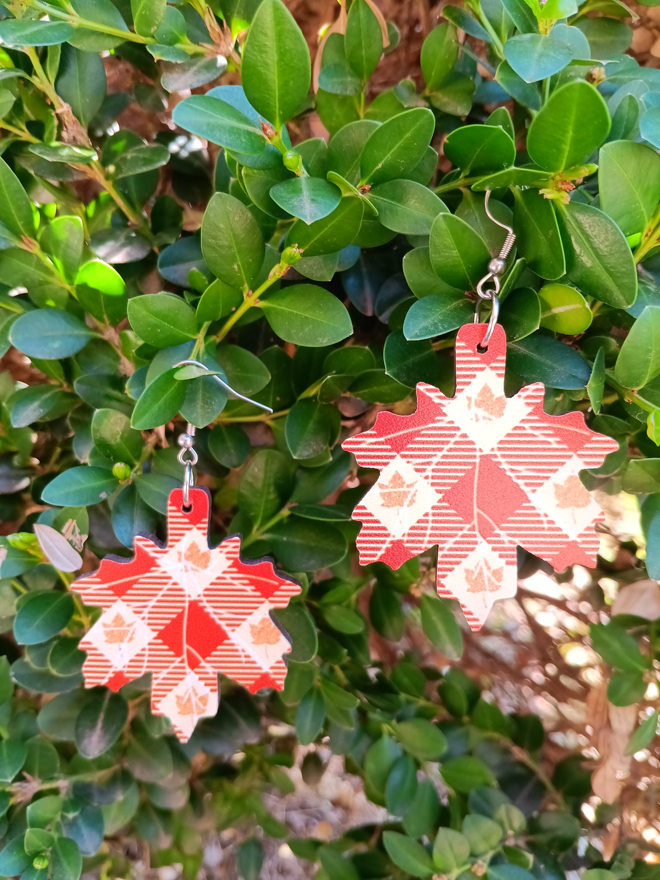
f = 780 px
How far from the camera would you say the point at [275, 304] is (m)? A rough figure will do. 0.15 m
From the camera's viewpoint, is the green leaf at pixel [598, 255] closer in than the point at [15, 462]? yep
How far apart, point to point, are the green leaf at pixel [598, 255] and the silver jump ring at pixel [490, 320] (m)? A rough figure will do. 0.02 m
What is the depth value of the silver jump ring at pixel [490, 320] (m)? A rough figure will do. 0.14 m
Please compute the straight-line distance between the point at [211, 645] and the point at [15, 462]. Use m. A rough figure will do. 0.07 m
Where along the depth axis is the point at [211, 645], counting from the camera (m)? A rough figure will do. 0.17 m
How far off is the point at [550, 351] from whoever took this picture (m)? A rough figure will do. 0.15 m
